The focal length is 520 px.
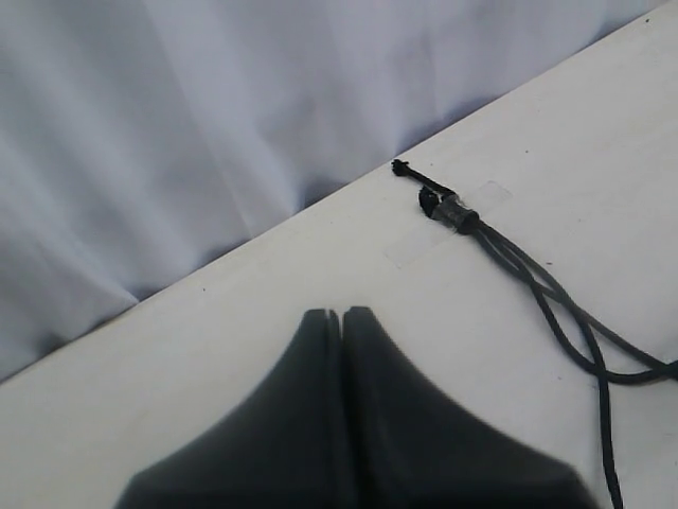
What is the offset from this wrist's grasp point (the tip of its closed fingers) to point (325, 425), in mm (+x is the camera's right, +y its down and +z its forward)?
(-3, -6, -50)

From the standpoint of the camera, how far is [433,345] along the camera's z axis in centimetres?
43.5

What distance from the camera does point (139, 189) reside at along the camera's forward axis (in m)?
0.47

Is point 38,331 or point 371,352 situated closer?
point 371,352

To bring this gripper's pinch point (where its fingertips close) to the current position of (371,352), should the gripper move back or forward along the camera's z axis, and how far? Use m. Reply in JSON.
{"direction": "back", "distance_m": 0.026}

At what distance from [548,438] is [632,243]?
194mm

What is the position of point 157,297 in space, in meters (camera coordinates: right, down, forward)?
(-0.184, 0.068, 0.537)

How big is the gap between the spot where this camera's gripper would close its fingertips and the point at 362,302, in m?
0.36

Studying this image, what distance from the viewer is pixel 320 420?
2.81 inches

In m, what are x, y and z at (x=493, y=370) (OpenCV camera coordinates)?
(0.122, 0.109, 0.410)

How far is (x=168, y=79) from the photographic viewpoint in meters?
0.42

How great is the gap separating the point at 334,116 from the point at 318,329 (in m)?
0.45

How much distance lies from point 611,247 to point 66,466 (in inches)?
19.58

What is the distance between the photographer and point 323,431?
68mm

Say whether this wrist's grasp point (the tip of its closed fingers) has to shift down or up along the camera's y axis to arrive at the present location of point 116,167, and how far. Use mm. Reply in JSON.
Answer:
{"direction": "up", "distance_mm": 86}

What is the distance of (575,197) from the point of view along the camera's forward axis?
50.6 cm

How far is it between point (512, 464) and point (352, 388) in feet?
0.13

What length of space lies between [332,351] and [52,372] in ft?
1.65

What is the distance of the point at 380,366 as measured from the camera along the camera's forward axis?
8.8 centimetres

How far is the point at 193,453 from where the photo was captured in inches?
2.44

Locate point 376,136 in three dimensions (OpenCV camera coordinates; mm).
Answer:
(44, -105, 576)

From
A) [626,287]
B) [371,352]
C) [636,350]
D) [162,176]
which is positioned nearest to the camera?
[371,352]

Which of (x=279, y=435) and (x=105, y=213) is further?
(x=105, y=213)

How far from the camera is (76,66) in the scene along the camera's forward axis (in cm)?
38.0

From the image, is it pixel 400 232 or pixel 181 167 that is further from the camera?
pixel 400 232

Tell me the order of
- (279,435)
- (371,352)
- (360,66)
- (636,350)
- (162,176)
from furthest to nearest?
(360,66)
(162,176)
(636,350)
(371,352)
(279,435)

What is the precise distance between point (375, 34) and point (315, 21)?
69 millimetres
